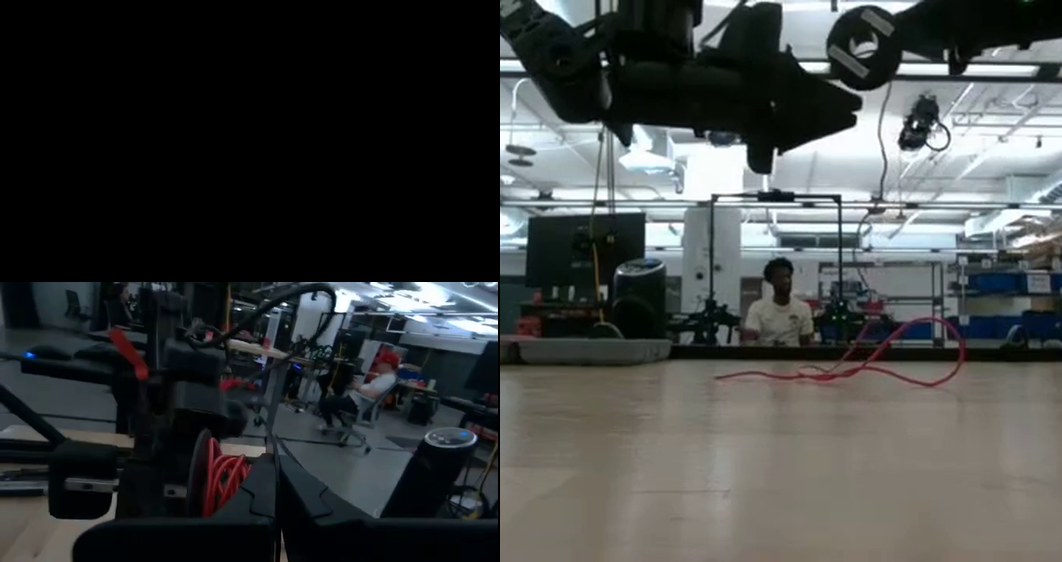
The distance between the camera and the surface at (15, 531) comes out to 0.4 m.
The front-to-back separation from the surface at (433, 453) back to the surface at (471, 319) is 3.7 m.
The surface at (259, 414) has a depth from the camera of 3.4 m.
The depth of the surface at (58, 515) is 0.2 m.
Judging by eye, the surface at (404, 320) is 4.9 m from the camera.
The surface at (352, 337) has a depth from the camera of 3.9 m.
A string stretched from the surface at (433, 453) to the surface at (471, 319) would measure 5.3 m.
